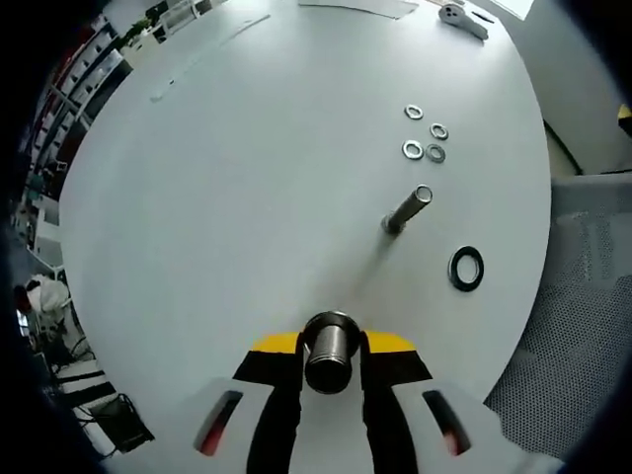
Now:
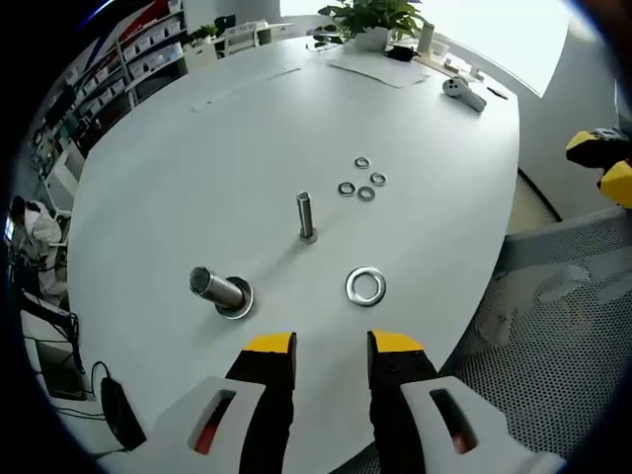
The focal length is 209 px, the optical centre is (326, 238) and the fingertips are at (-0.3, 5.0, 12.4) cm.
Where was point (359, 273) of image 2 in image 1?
[459, 255]
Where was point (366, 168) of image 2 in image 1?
[421, 119]
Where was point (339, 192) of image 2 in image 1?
[405, 157]
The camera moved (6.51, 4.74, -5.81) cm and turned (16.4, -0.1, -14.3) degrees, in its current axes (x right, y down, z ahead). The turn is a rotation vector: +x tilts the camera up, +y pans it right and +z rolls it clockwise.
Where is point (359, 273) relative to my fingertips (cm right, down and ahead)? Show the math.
Same point in image 1: (459, 255)
Lens distortion: too large to triangulate
Estimated depth ~ 18.9 cm
Right of the camera = (x - centre x) * depth / focal length = (359 - 326) * 18.9 / 209 = 3.0 cm
Down from the camera = (y - centre y) * depth / focal length = (273 - 238) * 18.9 / 209 = 3.2 cm
From the fingertips = (right, down, depth) - fingertips = (3.0, 3.2, 18.9) - (-0.3, 5.0, 12.4) = (3.3, -1.8, 6.5) cm
Is that point where the fingertips would close? no
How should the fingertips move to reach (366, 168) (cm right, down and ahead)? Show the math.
Same point in image 1: (421, 119)
Lens distortion: too large to triangulate
Estimated depth ~ 25.0 cm
Right of the camera ~ 5.1 cm
Down from the camera ~ -8.9 cm
From the fingertips = (right, down, depth) - fingertips = (5.1, -8.9, 25.0) - (-0.3, 5.0, 12.4) = (5.4, -13.9, 12.6) cm
Is that point where the fingertips would close? no
